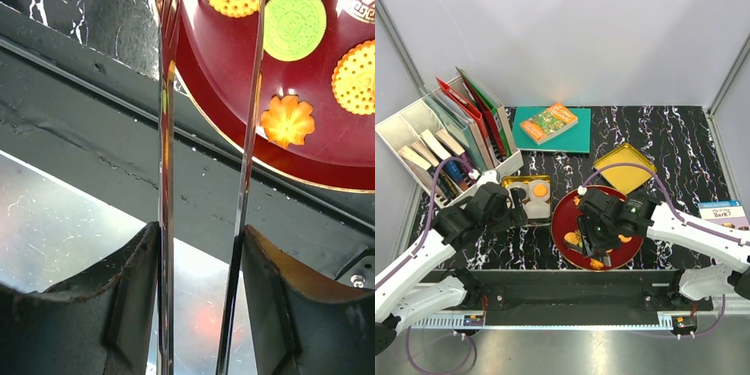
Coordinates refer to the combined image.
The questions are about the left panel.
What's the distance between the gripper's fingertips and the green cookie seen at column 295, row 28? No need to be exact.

Estimated at 15 centimetres.

